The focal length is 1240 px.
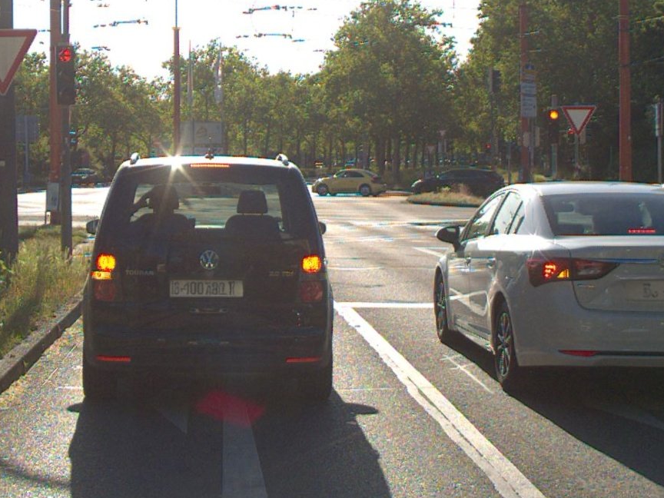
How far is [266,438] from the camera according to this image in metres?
7.44

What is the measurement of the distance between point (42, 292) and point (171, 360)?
220 inches

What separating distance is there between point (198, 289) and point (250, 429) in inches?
37.8

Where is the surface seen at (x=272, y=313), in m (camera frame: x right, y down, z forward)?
(-0.39, 0.40, 7.99)

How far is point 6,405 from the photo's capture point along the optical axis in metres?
8.12

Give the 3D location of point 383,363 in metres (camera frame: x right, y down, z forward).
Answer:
(0.41, 0.89, 10.31)

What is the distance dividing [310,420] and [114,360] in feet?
4.29

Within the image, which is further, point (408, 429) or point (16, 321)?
point (16, 321)

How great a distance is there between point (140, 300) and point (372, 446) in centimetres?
183

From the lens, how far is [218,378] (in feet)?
29.5

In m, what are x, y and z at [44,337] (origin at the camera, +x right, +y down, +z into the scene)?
(-2.45, 0.73, 10.50)

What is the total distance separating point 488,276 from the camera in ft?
32.8

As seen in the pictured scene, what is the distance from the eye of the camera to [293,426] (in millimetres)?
7720

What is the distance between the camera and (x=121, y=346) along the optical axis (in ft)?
26.2

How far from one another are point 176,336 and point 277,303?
0.68 m

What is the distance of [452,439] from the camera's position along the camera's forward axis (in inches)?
288

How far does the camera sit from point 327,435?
24.4 feet

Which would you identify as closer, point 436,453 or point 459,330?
point 436,453

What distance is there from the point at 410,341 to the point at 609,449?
4266 millimetres

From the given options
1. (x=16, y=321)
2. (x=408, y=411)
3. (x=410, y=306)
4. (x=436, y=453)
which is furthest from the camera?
(x=410, y=306)

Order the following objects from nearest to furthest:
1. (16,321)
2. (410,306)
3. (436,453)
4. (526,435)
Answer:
(436,453)
(526,435)
(16,321)
(410,306)

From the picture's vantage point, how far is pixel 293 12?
36.2m
